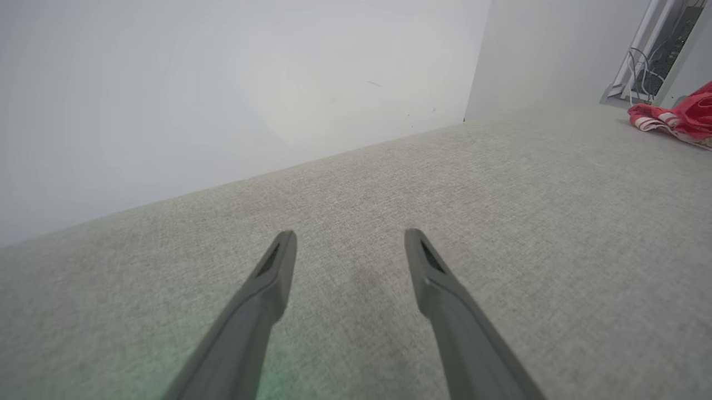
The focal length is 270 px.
**Camera-to-pixel 589,205 range?**
Estimated at 16.7 cm.

**Can you tell how far pixel 227,168 is from the camera?**
The camera is 36.0 cm from pixel 227,168.

**What's nearer the camera in this picture, pixel 327,270 or pixel 458,222?**
The closer one is pixel 327,270.

**How long would a straight line from pixel 589,205 to pixel 227,168 be?**
About 37.1 cm apart.

**Tell me how far into the scene pixel 397,210 sits, measured from the camera.**
Depth: 16.8 cm.

**Along the viewing direction, how far away is pixel 448,299?**
It's 7.6 cm away.

**the camera and pixel 457,201 less than 10 cm apart?**
no

**Roughly how far is pixel 397,210 from pixel 448,299 in the actual scene?**
Around 9.4 cm.

